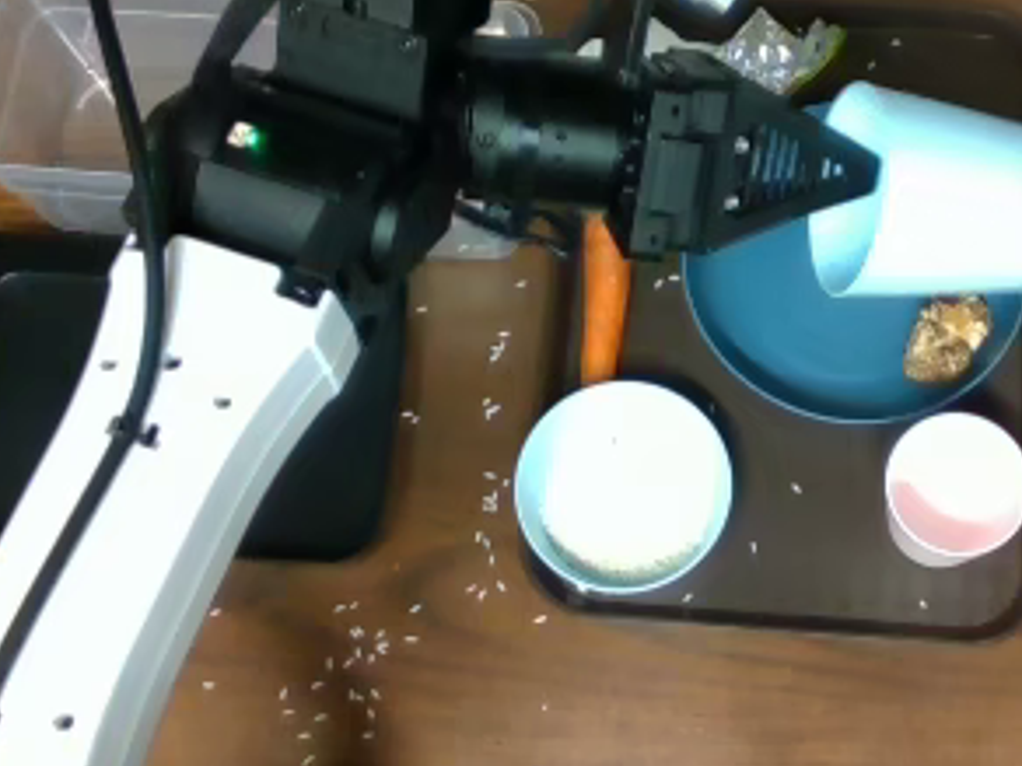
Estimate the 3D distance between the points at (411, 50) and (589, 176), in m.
0.082
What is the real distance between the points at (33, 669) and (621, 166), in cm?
24.8
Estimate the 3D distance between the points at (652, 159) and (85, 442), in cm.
19.8
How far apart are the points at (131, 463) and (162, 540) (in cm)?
2.3
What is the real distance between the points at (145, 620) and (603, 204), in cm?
21.6
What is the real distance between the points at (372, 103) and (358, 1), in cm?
3.3
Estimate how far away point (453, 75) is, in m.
0.538
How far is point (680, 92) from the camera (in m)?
0.523
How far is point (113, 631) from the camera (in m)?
0.420
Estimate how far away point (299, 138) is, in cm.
47.5
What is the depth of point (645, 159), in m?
0.528
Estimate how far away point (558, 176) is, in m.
0.551
